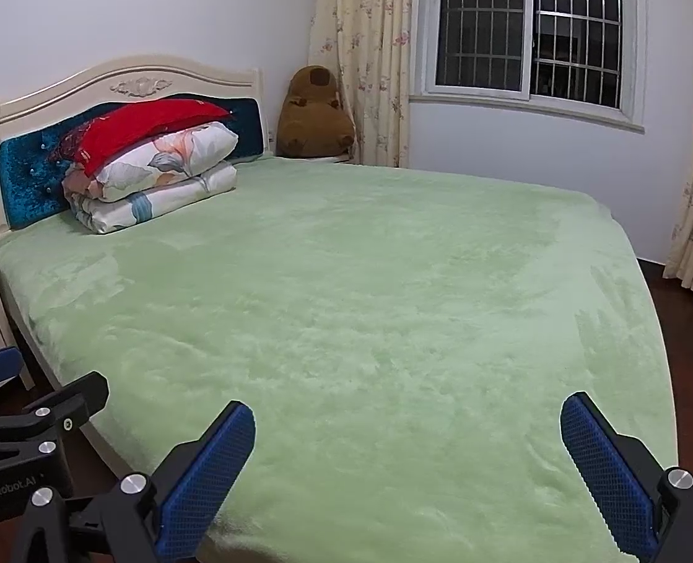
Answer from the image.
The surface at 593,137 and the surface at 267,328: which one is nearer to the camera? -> surface at 267,328
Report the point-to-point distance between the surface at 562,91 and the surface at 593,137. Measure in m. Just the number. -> 0.43
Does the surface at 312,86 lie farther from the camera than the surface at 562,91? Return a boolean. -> true
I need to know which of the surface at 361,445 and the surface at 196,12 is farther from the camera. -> surface at 196,12
